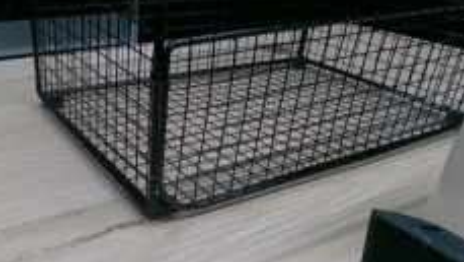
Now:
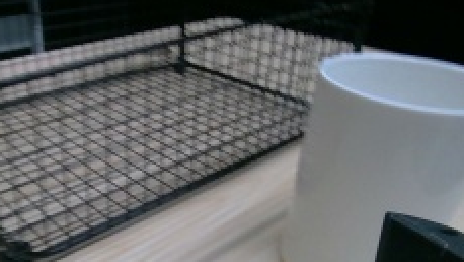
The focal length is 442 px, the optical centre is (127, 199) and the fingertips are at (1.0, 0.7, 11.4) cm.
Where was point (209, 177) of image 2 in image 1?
[339, 161]
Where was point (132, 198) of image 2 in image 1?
[269, 169]
